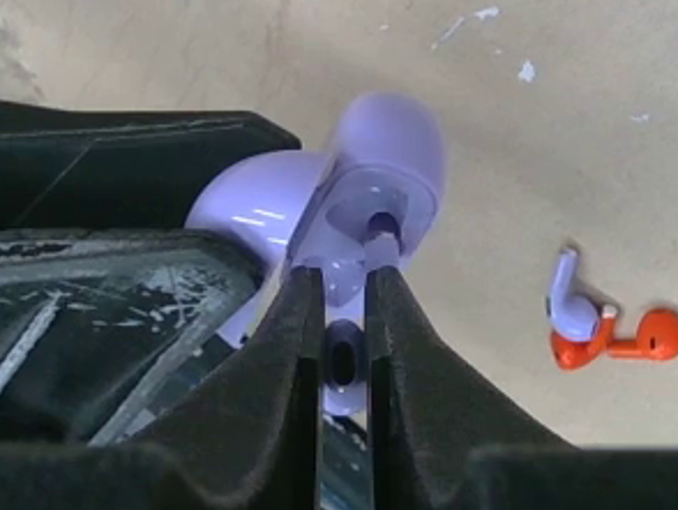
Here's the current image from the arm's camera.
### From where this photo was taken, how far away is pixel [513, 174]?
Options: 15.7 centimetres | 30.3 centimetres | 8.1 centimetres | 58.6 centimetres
30.3 centimetres

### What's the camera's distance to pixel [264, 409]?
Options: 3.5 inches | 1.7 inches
3.5 inches

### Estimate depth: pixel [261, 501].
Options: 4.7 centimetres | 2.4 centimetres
4.7 centimetres

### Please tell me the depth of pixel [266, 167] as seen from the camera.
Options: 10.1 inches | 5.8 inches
5.8 inches

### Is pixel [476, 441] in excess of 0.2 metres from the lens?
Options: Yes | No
No

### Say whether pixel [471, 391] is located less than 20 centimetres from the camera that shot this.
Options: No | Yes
Yes

